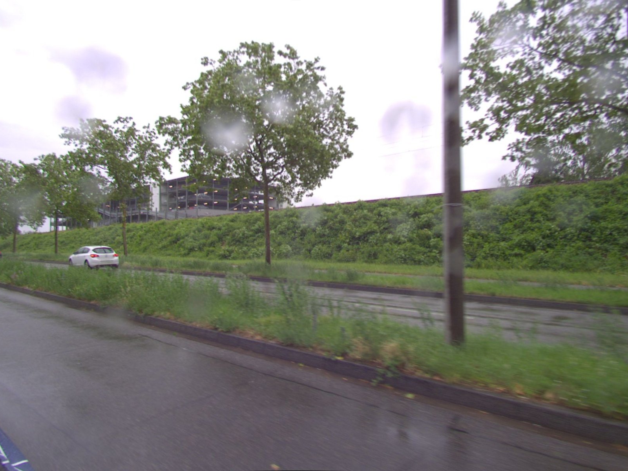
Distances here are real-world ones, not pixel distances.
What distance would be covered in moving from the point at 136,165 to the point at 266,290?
85.0 feet

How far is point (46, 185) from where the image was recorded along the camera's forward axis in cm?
3577

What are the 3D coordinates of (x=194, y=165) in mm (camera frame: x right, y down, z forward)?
(-5858, -3337, 18998)

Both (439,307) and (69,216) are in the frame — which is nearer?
(439,307)

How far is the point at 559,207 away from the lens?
2522 cm

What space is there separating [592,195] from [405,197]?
15841 mm

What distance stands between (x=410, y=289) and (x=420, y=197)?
25.6 m

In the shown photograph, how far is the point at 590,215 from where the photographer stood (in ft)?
75.2

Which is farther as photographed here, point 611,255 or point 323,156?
point 611,255

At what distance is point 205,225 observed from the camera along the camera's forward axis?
50677 millimetres

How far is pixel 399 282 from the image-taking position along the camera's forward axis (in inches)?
524

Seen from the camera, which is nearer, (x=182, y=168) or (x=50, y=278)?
(x=50, y=278)

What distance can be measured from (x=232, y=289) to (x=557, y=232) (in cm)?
2222

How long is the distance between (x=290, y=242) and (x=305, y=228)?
2.11 metres

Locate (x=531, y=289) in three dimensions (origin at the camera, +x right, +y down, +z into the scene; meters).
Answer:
(6.62, 1.59, 12.22)

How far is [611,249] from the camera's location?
2118 centimetres

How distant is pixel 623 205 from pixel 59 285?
28.2m

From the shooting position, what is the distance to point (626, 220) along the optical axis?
22437 mm

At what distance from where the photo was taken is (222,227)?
47026 mm

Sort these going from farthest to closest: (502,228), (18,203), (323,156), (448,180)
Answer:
(18,203) → (502,228) → (323,156) → (448,180)

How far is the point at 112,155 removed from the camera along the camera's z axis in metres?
27.2

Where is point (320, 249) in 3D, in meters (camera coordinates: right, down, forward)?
(0.55, 1.18, 33.59)

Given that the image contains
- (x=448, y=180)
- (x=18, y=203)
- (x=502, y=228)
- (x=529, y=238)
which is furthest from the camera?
(x=18, y=203)
